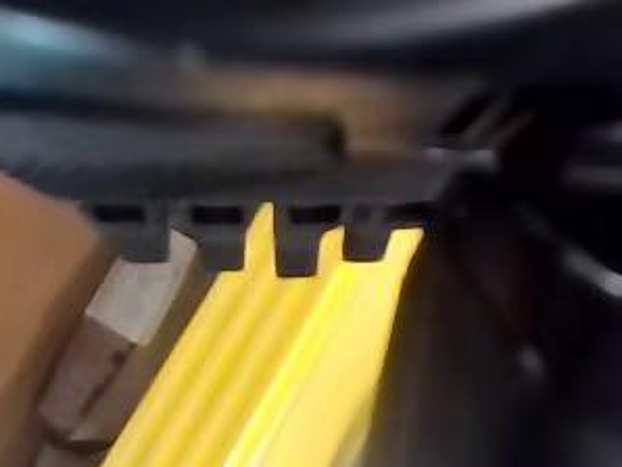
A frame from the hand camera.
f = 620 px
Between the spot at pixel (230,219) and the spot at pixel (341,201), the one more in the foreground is the spot at pixel (341,201).
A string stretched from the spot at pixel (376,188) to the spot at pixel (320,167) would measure 0.5 inches.
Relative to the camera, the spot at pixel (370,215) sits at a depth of 4.2 inches.
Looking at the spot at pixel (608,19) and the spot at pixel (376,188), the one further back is the spot at pixel (376,188).
